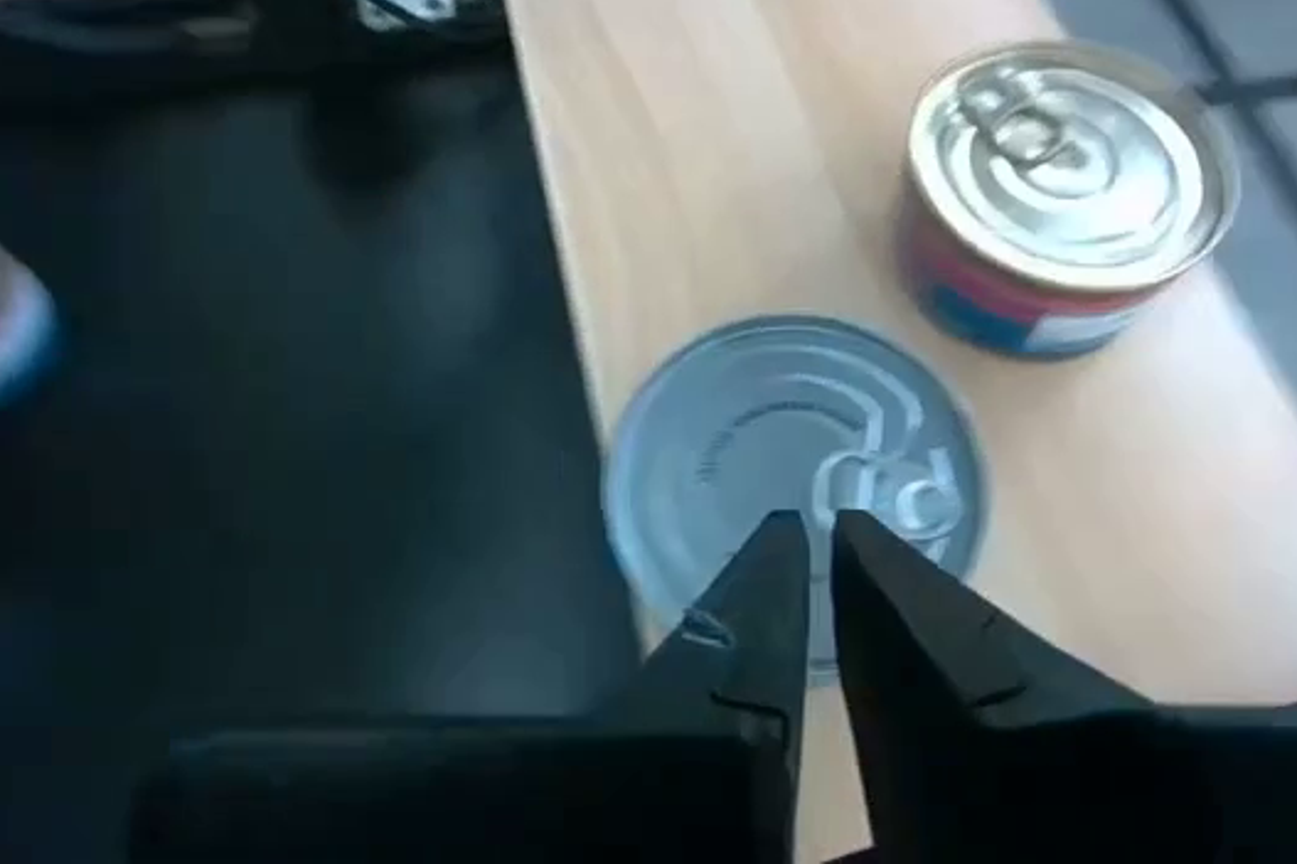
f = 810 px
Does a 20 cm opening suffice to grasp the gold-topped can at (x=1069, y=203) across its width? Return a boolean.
true

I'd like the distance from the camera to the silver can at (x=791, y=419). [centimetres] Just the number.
18.8

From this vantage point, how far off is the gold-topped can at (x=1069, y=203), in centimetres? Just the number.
20.8

